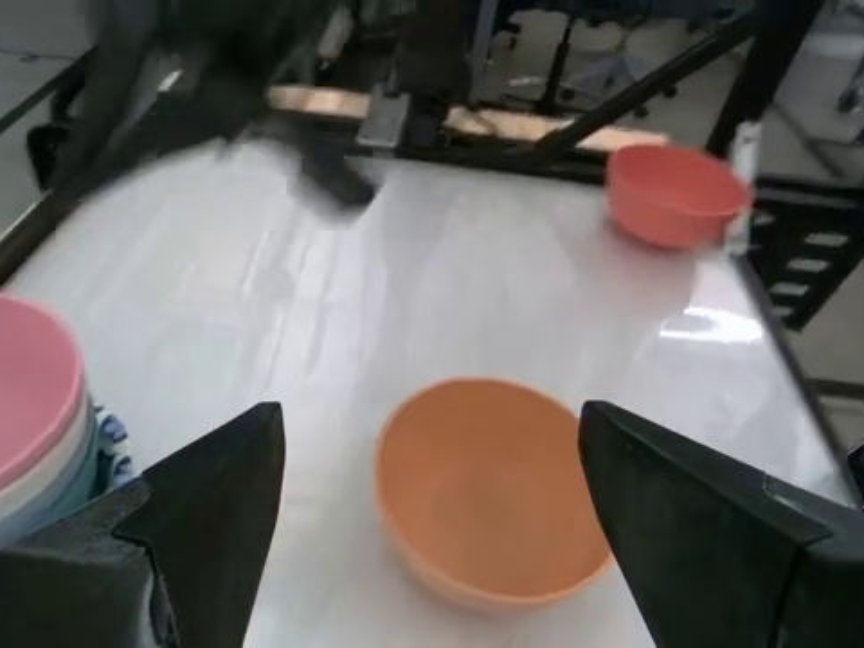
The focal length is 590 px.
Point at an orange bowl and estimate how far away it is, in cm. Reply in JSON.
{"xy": [483, 488], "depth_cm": 41.6}
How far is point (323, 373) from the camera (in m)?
0.51
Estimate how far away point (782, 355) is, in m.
0.58
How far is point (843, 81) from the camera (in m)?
4.30
